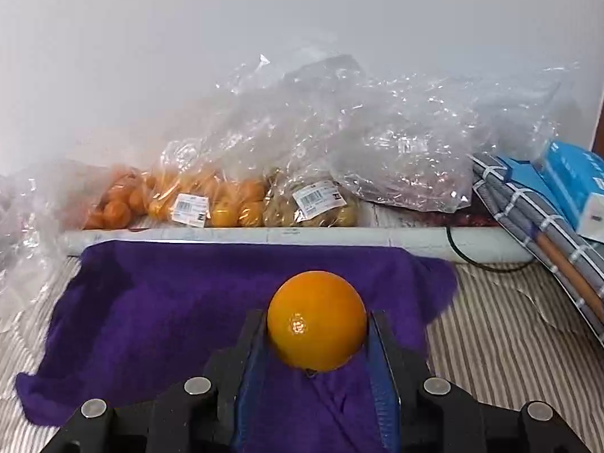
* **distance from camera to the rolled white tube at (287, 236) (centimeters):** 35
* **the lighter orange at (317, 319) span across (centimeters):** 3
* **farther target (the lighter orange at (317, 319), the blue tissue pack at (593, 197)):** blue tissue pack
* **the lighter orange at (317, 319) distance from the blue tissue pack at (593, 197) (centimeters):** 34
